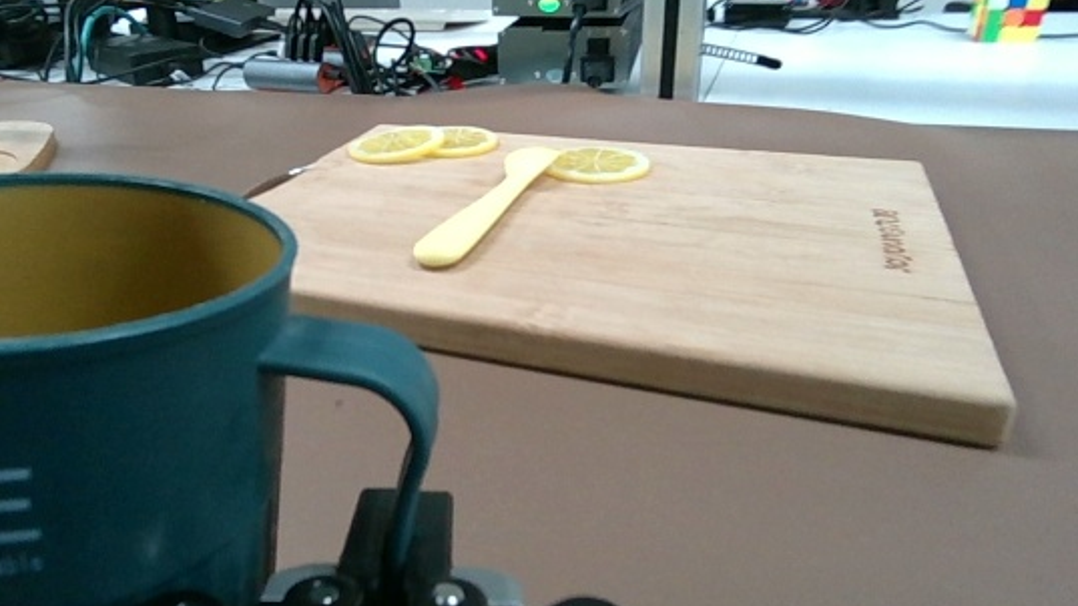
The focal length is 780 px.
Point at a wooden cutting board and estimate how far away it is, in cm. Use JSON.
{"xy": [779, 281], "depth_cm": 29.7}
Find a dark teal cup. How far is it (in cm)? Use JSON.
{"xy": [49, 354], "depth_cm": 8.3}
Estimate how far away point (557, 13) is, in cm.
70.5
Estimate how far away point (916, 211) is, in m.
0.35
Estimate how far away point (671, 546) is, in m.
0.20
